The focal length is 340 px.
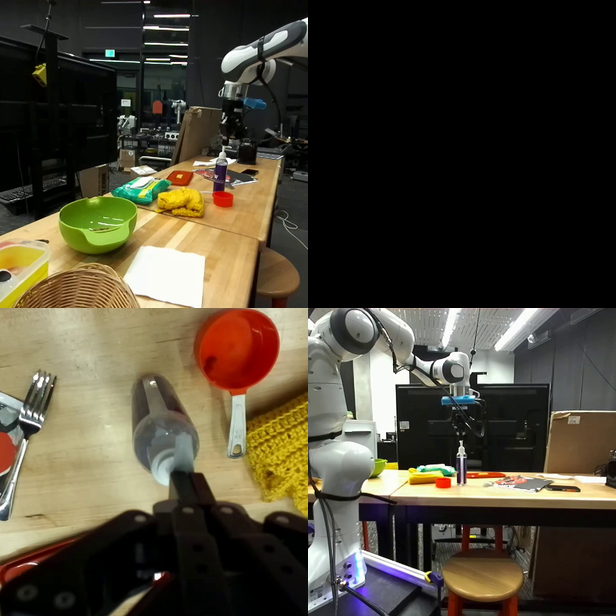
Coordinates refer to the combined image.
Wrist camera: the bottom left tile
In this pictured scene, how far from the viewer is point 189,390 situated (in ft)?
1.212

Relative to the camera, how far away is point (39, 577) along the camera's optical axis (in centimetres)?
8.8

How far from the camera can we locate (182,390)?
0.369 meters

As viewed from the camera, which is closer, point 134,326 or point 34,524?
point 134,326

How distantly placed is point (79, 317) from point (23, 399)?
106mm

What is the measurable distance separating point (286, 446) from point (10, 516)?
0.339 metres

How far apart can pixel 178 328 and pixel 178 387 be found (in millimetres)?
60

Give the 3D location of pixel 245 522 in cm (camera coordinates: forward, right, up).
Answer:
(12.4, 3.2, -2.2)

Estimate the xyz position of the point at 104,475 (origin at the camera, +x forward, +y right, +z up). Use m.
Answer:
(0.413, -0.061, -0.017)

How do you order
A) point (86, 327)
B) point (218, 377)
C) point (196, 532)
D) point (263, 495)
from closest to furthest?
1. point (196, 532)
2. point (86, 327)
3. point (218, 377)
4. point (263, 495)

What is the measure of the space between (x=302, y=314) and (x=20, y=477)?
0.352 metres

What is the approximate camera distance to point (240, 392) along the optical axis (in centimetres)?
33.7

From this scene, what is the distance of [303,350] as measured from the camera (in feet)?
1.173

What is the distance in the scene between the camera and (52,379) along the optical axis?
1.159 ft

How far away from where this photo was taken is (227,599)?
77 mm

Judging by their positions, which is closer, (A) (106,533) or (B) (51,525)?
(A) (106,533)

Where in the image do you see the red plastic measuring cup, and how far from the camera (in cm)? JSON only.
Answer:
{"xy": [238, 346], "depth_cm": 34.8}

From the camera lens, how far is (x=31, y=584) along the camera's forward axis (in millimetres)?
86
